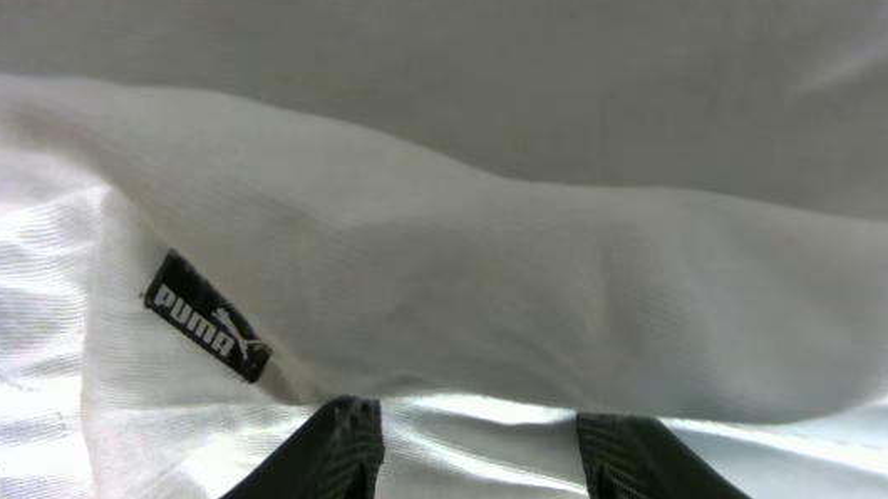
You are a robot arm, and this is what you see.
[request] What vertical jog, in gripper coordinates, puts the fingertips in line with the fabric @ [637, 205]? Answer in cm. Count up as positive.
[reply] 3.5
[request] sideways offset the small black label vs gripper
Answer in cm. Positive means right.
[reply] -5.3
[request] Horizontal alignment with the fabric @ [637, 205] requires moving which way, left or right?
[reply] right
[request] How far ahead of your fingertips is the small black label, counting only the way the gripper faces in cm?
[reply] 1.1
